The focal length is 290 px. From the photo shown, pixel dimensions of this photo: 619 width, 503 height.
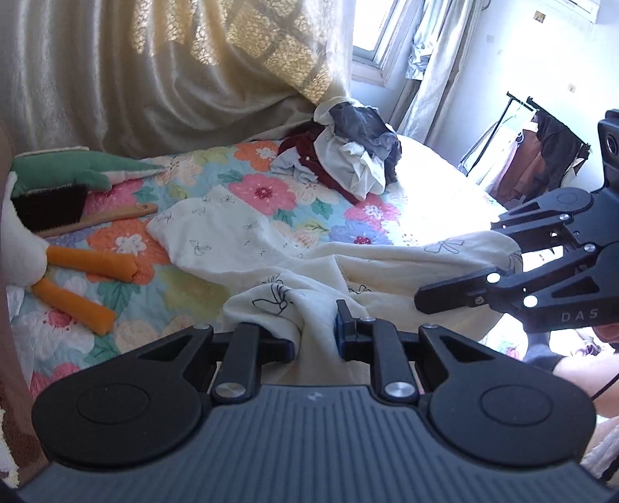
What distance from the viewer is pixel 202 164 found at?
25.96 inches

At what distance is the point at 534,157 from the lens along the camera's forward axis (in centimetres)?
117.9

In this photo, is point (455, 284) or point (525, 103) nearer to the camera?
point (455, 284)

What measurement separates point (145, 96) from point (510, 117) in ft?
5.71

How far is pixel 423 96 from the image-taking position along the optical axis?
1.48 meters

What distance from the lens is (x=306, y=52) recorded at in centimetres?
70.5

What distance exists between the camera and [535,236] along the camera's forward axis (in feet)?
0.46

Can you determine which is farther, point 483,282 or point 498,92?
point 498,92

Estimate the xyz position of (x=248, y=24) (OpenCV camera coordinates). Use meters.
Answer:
(-0.185, -0.625, 0.652)

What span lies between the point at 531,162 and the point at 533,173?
5.9cm

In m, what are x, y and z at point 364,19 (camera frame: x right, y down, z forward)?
(0.281, -1.193, 1.213)

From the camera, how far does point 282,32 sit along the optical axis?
65.9 centimetres

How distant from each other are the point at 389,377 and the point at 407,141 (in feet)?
4.72

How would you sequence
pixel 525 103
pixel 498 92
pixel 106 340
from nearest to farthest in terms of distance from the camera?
pixel 106 340 < pixel 525 103 < pixel 498 92

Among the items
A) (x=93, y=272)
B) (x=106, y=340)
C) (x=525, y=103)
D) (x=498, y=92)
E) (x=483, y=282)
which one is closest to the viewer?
(x=483, y=282)

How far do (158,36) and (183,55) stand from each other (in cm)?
10.5

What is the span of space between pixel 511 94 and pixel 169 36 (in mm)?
1642

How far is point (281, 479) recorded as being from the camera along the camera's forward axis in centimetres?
3.7

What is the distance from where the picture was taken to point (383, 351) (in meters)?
0.08

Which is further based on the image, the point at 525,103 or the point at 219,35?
the point at 525,103

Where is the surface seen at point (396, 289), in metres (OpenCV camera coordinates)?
(0.046, 0.027, 0.152)

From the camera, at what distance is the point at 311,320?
0.12 meters

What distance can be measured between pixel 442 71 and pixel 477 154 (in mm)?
548
